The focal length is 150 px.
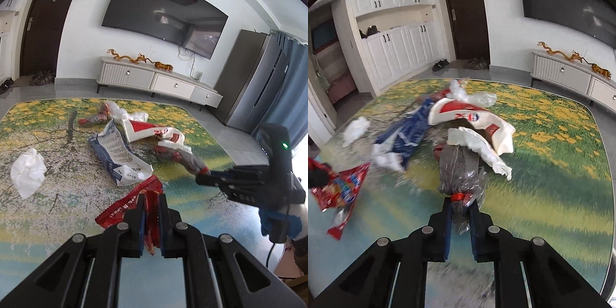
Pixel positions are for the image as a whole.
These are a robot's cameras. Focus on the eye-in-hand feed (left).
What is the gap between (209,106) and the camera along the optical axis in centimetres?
232.8

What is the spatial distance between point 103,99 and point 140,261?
1.366 feet

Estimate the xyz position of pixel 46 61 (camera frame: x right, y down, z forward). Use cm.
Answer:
(-152.5, -135.2, 133.0)

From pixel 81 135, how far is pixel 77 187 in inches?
4.60

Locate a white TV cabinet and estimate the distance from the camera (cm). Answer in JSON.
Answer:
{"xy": [154, 80], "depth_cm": 159.7}

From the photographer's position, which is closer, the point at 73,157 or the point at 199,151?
the point at 73,157

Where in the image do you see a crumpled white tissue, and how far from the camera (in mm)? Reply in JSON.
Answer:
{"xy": [27, 172], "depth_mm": 138}

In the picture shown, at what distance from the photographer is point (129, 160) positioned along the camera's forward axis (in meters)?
0.211

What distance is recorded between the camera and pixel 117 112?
303 mm

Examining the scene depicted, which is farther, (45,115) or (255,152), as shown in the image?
(255,152)

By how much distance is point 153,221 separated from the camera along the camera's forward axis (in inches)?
4.08

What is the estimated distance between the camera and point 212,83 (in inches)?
84.27

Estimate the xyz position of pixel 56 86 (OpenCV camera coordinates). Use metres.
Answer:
(-1.196, -0.847, 1.372)

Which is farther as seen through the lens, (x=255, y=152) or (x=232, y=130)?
(x=232, y=130)

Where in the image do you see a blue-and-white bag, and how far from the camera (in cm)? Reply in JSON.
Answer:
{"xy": [116, 151], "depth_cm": 22.6}

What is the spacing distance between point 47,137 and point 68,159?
79mm

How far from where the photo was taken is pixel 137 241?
0.209 feet

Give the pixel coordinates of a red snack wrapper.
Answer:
[128, 206]

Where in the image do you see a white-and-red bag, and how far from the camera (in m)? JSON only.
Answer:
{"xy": [149, 131], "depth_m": 0.269}

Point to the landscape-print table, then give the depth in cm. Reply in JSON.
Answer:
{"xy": [36, 224], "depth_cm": 11.6}

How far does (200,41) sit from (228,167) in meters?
2.053

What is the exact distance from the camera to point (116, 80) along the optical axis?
146.1cm

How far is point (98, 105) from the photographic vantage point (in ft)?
1.190
